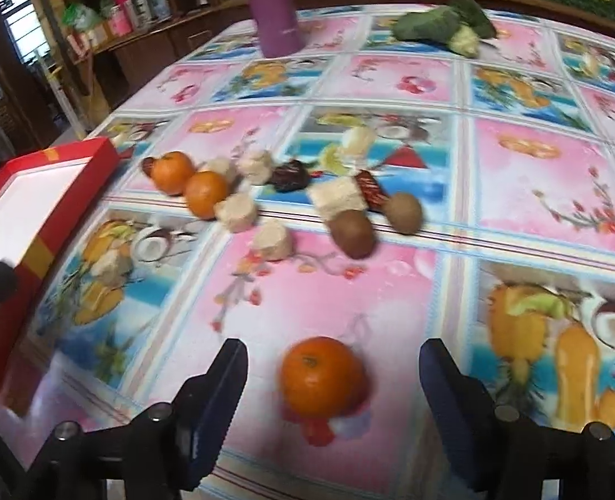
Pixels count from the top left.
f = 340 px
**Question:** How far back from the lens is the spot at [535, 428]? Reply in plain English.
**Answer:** Along the camera's viewing axis, the spot at [535, 428] is 0.059m out.

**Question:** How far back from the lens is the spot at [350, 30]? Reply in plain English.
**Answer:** Along the camera's viewing axis, the spot at [350, 30] is 0.452m out.

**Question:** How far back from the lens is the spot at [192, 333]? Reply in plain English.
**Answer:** Along the camera's viewing axis, the spot at [192, 333] is 0.174m out.

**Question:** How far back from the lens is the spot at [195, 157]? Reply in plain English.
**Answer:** Along the camera's viewing axis, the spot at [195, 157] is 0.288m out.

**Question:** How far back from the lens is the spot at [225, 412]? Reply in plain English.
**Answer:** Along the camera's viewing axis, the spot at [225, 412] is 0.084m out.

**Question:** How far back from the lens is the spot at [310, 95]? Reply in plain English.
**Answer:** Along the camera's viewing axis, the spot at [310, 95] is 0.322m out.

